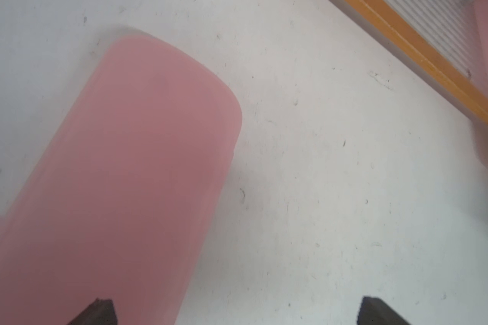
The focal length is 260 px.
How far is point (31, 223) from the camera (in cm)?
10.8
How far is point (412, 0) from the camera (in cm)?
26.7
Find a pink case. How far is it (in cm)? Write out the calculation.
Pixel: (100, 231)
Endpoints: (18, 197), (190, 279)
Size in pixels = √((190 − 18)² + (279 − 197)²) = 191 px
Physical size ≈ 8.4 cm
Distance from the camera = focal length × physical size / size in pixels = 260 × 8.4 / 191 = 11.4 cm
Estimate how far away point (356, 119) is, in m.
0.214
